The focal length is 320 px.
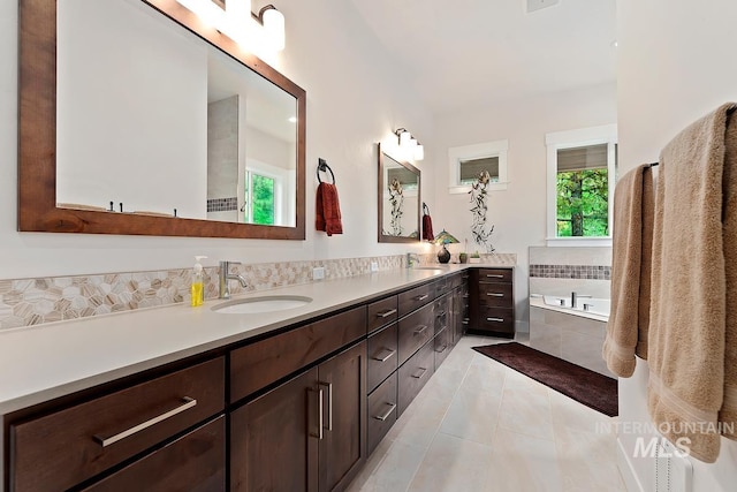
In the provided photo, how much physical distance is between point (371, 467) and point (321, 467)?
53 cm

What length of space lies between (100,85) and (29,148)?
318 millimetres

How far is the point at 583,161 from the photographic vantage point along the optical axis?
155 inches

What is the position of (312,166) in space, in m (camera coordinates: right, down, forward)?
(-0.37, -0.52, 2.11)

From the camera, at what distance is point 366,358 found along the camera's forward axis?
149 centimetres

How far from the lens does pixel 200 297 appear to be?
4.24ft

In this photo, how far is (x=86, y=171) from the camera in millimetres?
1035

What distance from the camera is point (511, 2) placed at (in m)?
2.48

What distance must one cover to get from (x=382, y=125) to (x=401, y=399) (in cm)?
240

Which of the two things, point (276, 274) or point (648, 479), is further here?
point (276, 274)

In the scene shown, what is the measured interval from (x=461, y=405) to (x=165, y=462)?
1.97 metres

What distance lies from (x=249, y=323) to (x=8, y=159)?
79 centimetres

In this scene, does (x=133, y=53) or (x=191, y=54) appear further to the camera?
(x=191, y=54)

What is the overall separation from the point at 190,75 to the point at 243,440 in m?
1.44

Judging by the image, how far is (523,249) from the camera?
412 cm

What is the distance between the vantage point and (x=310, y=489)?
3.66 feet

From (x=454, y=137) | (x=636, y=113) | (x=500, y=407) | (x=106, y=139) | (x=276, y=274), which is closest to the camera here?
(x=106, y=139)

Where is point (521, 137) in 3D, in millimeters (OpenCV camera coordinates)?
(1989, -1411, 4160)

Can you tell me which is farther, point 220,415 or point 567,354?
point 567,354

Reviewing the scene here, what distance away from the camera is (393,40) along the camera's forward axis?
2975 millimetres

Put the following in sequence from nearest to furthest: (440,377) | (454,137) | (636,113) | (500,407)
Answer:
1. (636,113)
2. (500,407)
3. (440,377)
4. (454,137)

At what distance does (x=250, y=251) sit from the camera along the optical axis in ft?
5.40

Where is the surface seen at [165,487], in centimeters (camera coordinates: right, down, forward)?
(-44, 52, 69)
